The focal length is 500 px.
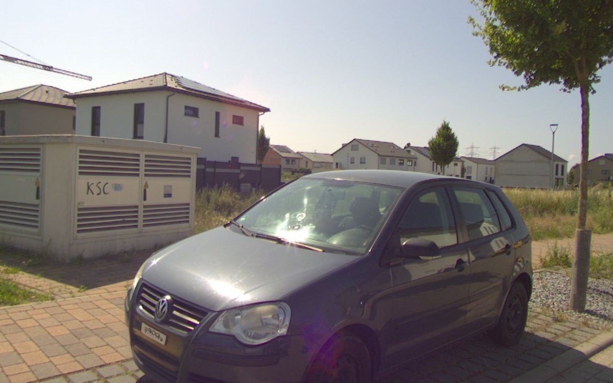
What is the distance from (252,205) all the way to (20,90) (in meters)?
43.7

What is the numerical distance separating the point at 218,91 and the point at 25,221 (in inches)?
1184

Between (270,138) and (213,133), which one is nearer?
(213,133)

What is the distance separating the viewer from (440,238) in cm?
415

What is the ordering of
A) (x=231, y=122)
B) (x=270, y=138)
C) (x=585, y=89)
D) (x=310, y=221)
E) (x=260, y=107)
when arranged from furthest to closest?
(x=270, y=138) > (x=260, y=107) > (x=231, y=122) > (x=585, y=89) > (x=310, y=221)

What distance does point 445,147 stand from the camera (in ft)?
132

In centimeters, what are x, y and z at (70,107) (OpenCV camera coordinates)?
(-1951, -670, 3924)

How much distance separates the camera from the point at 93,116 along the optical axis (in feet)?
109

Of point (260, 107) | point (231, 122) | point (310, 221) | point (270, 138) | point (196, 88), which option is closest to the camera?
point (310, 221)

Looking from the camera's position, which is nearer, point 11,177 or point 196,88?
point 11,177

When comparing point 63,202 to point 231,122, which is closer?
point 63,202

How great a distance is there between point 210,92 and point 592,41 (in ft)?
95.6

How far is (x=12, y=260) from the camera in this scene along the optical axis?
20.9 ft

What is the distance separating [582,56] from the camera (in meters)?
7.25

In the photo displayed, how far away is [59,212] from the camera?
668 cm

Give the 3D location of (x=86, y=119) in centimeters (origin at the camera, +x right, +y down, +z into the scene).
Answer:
(-1547, -488, 3346)

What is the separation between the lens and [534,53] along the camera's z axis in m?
7.13

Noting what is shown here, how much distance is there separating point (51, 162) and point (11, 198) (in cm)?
111

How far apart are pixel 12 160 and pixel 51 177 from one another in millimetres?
993

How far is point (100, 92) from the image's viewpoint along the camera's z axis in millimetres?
31835

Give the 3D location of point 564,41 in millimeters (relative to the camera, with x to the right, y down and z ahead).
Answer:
(3270, -1855, 6881)

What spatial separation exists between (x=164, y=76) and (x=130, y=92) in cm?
262

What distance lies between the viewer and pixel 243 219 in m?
4.14
